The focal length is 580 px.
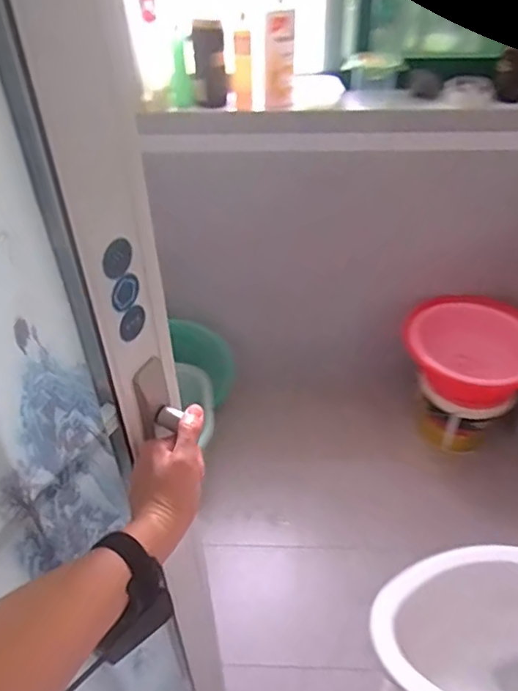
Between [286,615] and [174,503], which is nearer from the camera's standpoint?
[174,503]

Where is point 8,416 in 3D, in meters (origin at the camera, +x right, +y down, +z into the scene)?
(-0.178, 0.050, 0.409)

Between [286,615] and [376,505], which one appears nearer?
[286,615]

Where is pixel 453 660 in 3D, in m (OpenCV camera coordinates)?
(0.379, 0.614, 1.122)

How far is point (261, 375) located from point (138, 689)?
55.13 inches

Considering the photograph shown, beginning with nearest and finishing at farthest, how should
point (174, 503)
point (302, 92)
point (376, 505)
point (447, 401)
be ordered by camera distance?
1. point (174, 503)
2. point (302, 92)
3. point (447, 401)
4. point (376, 505)

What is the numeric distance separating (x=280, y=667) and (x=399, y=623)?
0.409 m

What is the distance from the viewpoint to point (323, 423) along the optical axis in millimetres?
2179

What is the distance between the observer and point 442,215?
1.835m

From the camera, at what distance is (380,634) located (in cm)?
103.0

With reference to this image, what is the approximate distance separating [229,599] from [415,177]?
1.322 metres

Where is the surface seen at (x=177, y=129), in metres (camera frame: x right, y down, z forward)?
(-0.209, -0.556, 1.483)

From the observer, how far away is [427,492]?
2064 mm

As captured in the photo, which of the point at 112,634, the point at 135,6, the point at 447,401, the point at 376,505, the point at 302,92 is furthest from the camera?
the point at 376,505

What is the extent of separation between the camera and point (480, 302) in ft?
5.113

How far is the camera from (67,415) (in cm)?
46.7

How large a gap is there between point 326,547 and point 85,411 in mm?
1163

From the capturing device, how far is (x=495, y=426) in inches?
75.64

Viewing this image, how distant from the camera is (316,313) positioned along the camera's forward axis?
2.079 m

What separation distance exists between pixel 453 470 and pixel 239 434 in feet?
2.541

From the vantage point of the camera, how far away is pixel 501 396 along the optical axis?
1.564 metres

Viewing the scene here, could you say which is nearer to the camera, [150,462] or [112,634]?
[112,634]

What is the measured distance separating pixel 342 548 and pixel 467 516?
0.698 meters
